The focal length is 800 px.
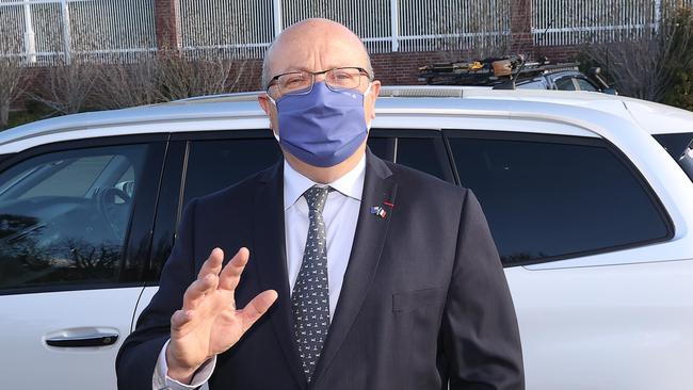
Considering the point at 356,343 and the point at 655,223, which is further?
the point at 655,223

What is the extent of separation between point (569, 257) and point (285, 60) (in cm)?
137

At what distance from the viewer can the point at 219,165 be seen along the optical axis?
9.99 ft

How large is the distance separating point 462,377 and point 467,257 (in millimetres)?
277

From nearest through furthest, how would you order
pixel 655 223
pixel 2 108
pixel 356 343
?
1. pixel 356 343
2. pixel 655 223
3. pixel 2 108

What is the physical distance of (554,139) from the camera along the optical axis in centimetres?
288

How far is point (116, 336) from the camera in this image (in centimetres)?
283

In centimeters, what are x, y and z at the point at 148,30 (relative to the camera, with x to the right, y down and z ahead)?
(-522, -435, 2117)

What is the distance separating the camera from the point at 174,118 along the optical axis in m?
3.05

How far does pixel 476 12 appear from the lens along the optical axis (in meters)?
16.9

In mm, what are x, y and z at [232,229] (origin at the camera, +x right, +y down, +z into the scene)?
(-269, 82, 1899)

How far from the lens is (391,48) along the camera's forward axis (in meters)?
19.8

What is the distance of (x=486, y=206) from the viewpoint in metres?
2.89

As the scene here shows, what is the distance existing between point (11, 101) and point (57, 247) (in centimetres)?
1863

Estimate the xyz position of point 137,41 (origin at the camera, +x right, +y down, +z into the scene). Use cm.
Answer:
(-550, -405, 2108)

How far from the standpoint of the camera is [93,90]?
18.5 m

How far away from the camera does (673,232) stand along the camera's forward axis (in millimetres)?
2736

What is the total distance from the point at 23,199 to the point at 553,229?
204 centimetres

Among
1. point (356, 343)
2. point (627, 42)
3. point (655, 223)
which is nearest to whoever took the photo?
point (356, 343)

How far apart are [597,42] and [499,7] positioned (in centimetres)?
224

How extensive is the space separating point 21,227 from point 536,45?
16599 millimetres

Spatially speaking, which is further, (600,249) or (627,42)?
(627,42)

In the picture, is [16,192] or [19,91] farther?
[19,91]
